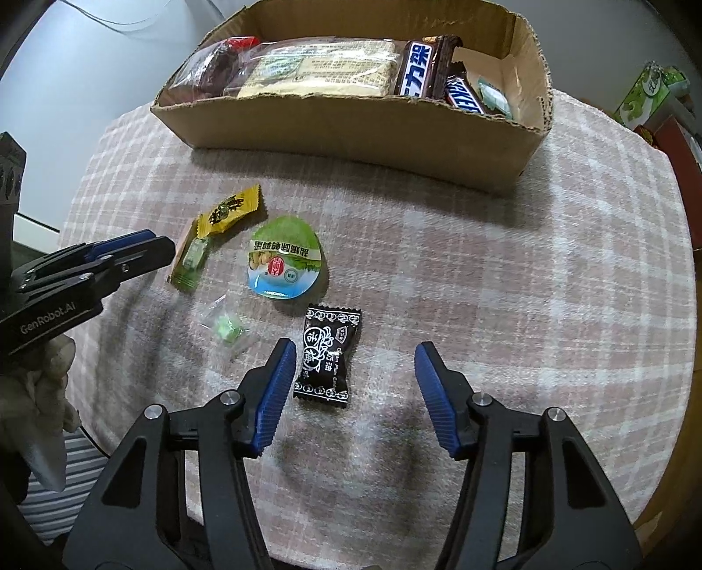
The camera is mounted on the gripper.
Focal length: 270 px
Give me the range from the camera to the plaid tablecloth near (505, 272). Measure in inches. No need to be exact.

5 in

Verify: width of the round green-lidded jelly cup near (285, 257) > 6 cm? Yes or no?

No

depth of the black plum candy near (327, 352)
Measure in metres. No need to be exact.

0.13 m

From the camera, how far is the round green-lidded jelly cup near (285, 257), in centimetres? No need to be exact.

13 cm

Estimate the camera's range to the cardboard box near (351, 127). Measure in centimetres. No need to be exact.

12 cm

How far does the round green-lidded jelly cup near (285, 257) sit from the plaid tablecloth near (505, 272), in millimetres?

117 mm

